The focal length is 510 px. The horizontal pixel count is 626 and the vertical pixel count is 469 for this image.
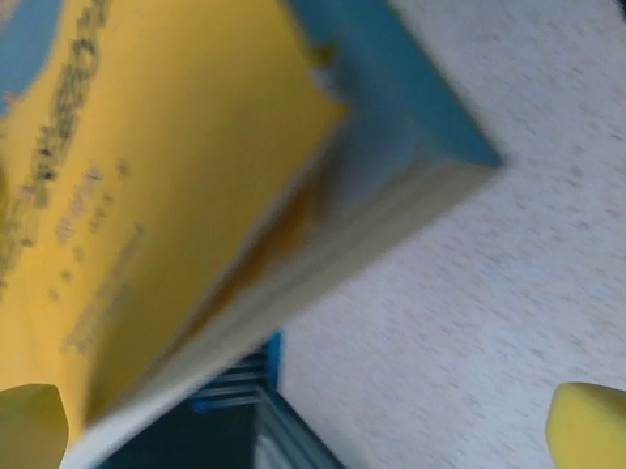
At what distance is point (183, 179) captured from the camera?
0.075m

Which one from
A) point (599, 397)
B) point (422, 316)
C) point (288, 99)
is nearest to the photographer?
point (288, 99)

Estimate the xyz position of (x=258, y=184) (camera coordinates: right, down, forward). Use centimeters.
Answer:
(-0.7, -0.6, 6.3)

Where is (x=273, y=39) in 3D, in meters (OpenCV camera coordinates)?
(-0.005, -0.024, 0.061)

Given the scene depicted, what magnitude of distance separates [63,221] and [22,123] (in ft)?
0.118

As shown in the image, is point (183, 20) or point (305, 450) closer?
point (183, 20)

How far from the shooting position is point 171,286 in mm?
79

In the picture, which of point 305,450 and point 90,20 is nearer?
point 90,20

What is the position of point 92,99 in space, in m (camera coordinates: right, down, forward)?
(-0.043, -0.026, 0.097)

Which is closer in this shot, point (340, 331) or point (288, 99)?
point (288, 99)

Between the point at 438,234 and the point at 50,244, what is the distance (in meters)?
0.304

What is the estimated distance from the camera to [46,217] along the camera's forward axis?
0.373ft

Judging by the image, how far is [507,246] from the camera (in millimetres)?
318

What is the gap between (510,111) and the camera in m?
0.313

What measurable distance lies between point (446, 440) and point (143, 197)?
349mm

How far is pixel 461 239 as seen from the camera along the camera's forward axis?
355 millimetres

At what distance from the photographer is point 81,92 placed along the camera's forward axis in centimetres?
10.1

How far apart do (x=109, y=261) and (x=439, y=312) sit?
317mm

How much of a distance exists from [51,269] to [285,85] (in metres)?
0.079

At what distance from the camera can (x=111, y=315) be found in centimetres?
9.1

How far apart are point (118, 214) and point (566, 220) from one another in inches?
10.09

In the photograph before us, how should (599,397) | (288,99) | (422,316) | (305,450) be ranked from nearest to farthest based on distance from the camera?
1. (288,99)
2. (599,397)
3. (422,316)
4. (305,450)

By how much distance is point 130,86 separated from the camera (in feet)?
0.283
